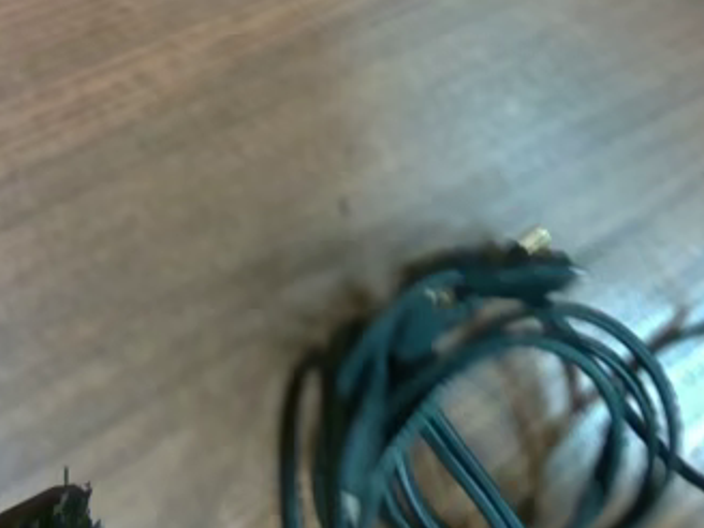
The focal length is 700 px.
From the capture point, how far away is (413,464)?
0.249 m

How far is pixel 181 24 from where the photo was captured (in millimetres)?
226

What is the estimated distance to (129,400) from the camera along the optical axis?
0.218 m

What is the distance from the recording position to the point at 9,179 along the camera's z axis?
0.687ft

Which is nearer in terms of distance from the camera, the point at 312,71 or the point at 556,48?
the point at 312,71

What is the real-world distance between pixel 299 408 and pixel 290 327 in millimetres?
28

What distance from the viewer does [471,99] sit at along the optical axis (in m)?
0.259

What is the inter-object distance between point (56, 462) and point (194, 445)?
39 millimetres

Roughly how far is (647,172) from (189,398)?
205mm

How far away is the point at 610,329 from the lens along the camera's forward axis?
10.48 inches

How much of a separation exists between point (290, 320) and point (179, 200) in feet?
0.170

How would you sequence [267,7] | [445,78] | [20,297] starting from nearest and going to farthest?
[20,297]
[267,7]
[445,78]

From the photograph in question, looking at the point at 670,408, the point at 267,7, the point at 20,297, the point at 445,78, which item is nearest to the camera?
the point at 20,297

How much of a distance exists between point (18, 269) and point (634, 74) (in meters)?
0.242

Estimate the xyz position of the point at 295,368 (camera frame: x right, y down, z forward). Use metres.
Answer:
(-0.018, 0.035, 0.235)

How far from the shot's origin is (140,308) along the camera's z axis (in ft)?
0.722

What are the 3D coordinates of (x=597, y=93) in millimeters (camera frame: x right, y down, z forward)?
(101, -70, 279)

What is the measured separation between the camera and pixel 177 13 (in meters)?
0.225

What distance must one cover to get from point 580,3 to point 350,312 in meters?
0.158

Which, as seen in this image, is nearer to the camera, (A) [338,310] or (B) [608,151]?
(A) [338,310]

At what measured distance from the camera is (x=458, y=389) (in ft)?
0.839

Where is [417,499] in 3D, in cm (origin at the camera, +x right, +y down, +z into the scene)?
(2.4, 8.4, 24.6)

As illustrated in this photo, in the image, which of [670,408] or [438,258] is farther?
[670,408]
